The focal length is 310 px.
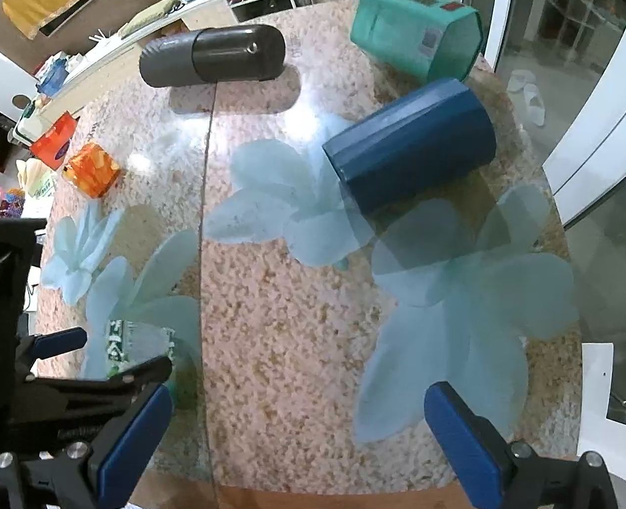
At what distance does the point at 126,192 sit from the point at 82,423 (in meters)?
0.288

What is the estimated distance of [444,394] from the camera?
94mm

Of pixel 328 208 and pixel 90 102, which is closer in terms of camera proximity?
pixel 328 208

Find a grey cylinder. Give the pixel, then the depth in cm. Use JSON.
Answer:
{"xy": [211, 56], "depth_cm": 27.0}

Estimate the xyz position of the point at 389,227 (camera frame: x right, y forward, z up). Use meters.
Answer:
(0.060, 0.233, 0.022)

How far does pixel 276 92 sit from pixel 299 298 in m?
0.225

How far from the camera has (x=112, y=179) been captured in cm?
32.4

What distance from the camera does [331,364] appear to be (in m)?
0.213

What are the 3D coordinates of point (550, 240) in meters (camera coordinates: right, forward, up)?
(0.201, 0.202, 0.020)

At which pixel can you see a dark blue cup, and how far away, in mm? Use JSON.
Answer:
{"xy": [411, 153], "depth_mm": 186}

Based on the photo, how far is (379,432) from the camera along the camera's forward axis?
19.1 cm

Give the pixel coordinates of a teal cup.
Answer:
(416, 28)

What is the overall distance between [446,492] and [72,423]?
10.04 inches

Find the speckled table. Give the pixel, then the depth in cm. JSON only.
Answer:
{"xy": [287, 317], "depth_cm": 23.0}

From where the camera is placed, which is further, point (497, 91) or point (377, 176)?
point (497, 91)

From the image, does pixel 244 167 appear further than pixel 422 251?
Yes

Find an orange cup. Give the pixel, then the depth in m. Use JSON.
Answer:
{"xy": [93, 170], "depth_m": 0.286}

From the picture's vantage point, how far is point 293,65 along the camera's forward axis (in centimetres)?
31.0

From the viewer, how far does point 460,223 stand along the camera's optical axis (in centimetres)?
22.2

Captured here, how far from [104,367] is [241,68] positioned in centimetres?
35.8

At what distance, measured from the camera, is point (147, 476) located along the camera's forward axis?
21.4 cm

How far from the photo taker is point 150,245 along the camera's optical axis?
0.920 feet
